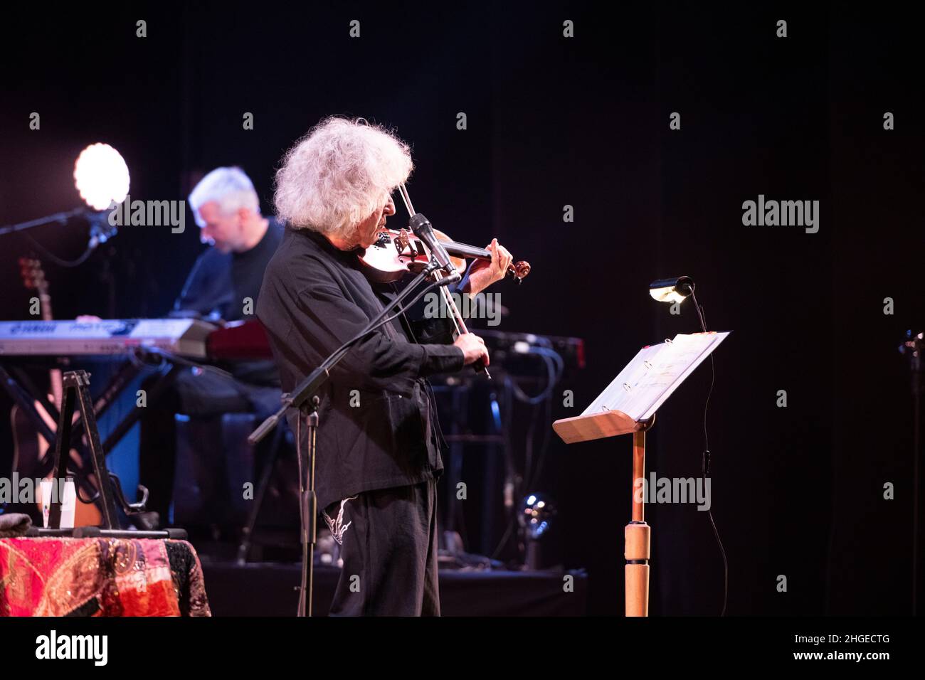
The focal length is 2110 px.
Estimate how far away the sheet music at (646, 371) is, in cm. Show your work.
Edges: (580, 415), (729, 333)
Physical span across the line of sight ≈ 44.0 cm
Apparent span = √((729 − 580)² + (415 − 333)²) = 170 px
Depth = focal length × physical span ÷ apparent span = 2110 × 44.0 ÷ 170 = 546.1 cm
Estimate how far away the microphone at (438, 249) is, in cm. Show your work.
Edges: (414, 214), (452, 282)
Physical span across the line of sight ≈ 21.0 cm
Apparent span = √((452 − 414)² + (282 − 214)²) = 78 px
Depth = focal length × physical span ÷ apparent span = 2110 × 21.0 ÷ 78 = 568.1 cm
